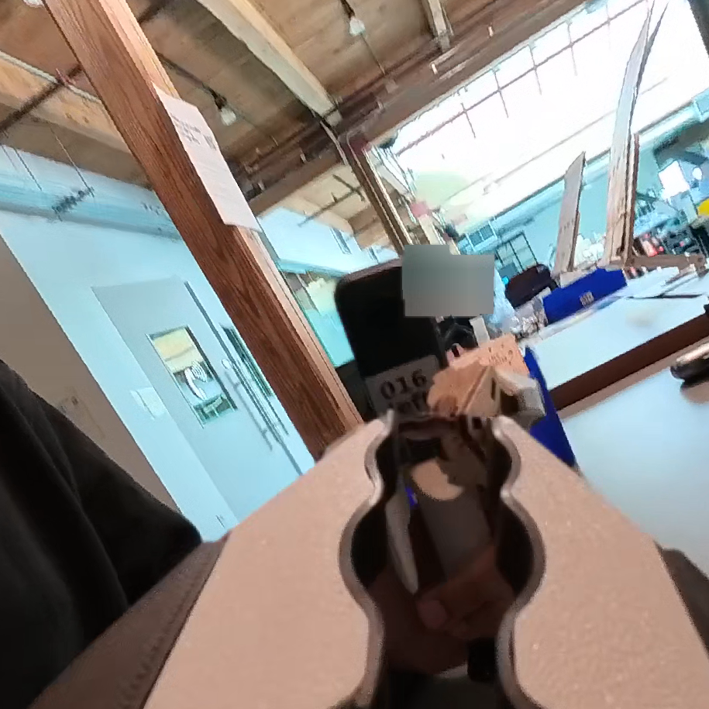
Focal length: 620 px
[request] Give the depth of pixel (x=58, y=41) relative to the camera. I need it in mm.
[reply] 4360
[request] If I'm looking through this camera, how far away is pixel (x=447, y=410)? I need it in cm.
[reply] 15.3
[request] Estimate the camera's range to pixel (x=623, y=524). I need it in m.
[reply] 0.089
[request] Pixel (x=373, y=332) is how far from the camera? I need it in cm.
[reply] 31.8
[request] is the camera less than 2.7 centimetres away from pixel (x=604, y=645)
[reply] No
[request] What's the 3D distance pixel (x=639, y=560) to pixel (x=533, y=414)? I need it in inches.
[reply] 3.9
